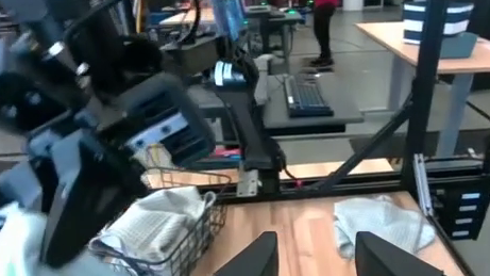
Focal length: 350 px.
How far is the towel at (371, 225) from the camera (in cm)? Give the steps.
Real span ~ 20.1 cm
Edges: (335, 229), (427, 221)
Span in the image = sqrt((427 - 335)**2 + (229 - 221)**2) = 92 px
Distance from the camera = focal length * real span / span in the image = 350 * 20.1 / 92 = 76.5 cm
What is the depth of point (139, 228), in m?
0.619
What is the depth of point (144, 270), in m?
0.581
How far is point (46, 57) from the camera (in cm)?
22.3
